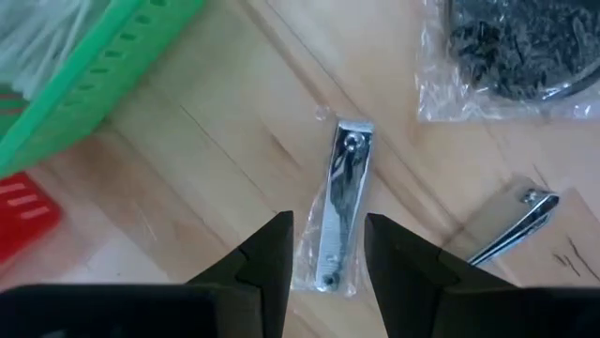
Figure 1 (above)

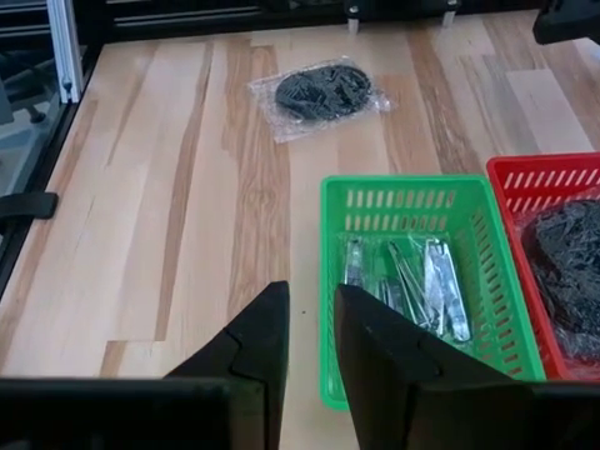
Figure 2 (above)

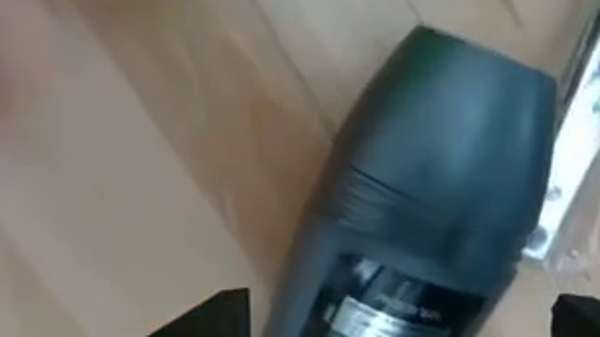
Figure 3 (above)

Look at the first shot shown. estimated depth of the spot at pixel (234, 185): 5.5 inches.
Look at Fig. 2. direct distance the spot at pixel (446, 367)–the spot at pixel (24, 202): 15.7 inches.
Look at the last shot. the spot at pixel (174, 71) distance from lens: 5.9 inches.
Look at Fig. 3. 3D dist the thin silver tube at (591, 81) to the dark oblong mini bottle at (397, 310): 2.9 inches.
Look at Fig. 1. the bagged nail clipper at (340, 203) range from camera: 5.4 inches.
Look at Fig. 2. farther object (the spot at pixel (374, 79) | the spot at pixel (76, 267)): The spot at pixel (374, 79).
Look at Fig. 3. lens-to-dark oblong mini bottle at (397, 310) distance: 4.9 inches.
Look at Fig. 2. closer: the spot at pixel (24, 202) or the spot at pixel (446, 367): The spot at pixel (446, 367).
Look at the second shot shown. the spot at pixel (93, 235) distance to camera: 13.4 inches.
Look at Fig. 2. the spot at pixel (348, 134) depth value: 15.5 inches.
